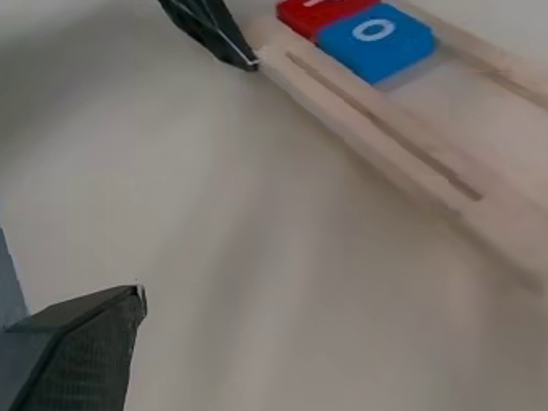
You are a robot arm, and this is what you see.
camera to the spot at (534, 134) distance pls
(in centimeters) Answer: 18 centimeters.
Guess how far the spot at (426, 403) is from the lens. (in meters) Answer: 0.15 meters.
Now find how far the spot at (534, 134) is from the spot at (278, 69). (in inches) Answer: 3 inches.
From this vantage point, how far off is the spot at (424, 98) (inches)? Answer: 8 inches.
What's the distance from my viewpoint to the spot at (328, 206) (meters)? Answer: 0.21 meters.
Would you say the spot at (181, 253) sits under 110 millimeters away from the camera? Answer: Nope.
